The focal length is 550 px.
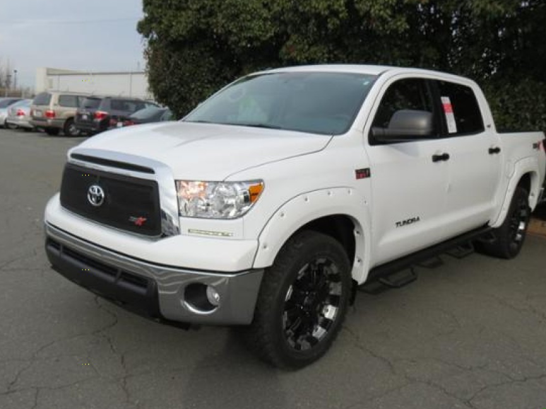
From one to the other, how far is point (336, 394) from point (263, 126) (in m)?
1.82

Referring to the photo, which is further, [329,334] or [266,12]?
[266,12]

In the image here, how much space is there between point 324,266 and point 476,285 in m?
2.27

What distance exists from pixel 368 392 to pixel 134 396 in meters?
1.30

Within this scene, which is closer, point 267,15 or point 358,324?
point 358,324

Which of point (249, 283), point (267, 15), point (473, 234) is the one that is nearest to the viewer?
point (249, 283)

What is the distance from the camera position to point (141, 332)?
12.3 ft

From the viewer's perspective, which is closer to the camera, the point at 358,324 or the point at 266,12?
the point at 358,324

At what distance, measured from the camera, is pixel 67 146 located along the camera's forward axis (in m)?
17.3

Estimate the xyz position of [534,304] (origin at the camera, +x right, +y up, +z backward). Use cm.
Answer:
(219, -84, -457)

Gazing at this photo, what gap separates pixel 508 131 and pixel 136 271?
13.8 ft

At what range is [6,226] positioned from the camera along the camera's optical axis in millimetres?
6426

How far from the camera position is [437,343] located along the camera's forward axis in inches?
148

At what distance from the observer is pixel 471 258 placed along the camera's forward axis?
5.82m

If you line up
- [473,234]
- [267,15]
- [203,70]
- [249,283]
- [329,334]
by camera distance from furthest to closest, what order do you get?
[203,70]
[267,15]
[473,234]
[329,334]
[249,283]

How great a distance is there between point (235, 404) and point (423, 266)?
2853 millimetres

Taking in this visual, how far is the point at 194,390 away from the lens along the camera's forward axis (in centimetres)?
308

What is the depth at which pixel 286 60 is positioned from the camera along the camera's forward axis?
9701 mm

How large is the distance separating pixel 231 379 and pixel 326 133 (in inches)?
63.7

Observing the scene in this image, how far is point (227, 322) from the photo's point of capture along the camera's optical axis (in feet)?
9.31

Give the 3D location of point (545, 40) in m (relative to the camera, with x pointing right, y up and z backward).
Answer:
(3.25, 1.96, -6.48)

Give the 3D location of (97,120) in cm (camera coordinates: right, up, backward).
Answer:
(-621, 300, -1940)

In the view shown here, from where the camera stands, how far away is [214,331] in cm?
380
